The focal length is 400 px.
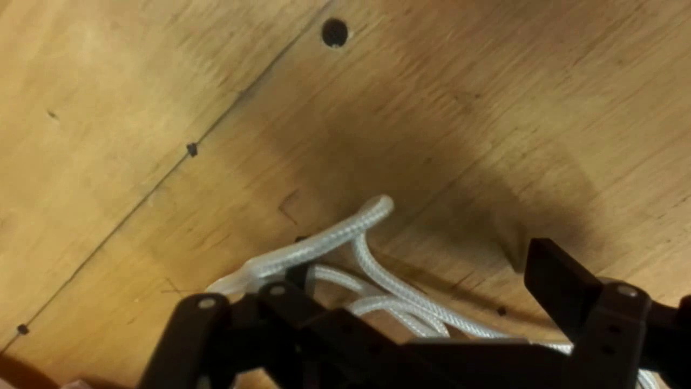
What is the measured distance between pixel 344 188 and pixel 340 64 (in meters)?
0.05

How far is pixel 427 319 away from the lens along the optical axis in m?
0.17

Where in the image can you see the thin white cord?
(326,239)

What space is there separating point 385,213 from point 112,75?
115 millimetres

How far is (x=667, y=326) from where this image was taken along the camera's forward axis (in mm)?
110

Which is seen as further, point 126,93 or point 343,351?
point 126,93

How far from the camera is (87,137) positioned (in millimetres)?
157

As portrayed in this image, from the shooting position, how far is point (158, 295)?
0.601 ft

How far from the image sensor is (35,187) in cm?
16.6

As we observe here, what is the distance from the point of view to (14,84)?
0.15 meters

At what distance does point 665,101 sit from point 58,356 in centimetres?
28.8

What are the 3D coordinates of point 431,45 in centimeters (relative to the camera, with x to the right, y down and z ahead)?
(2.9, -5.3, 13.8)

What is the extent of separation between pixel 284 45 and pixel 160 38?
4.5cm

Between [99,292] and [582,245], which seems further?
[99,292]

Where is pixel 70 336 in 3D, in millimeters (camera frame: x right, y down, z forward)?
(-135, 69, 194)

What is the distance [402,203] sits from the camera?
0.16 metres

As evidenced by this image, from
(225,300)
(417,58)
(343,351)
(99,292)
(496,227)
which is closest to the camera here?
(343,351)

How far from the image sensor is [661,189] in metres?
0.15
